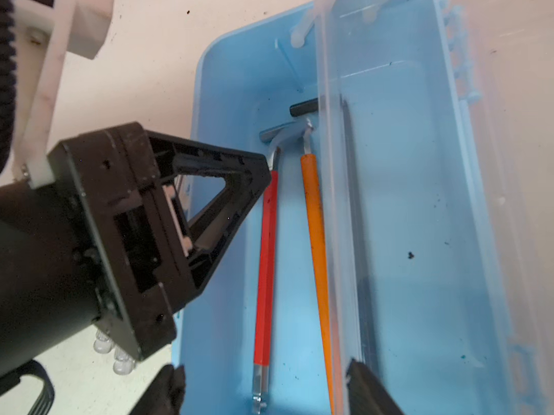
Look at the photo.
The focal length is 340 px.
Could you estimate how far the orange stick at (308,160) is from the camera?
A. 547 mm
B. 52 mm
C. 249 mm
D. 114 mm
C

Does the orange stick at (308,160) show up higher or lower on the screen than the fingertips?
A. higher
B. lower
A

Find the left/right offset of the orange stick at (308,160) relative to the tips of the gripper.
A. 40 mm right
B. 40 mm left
A

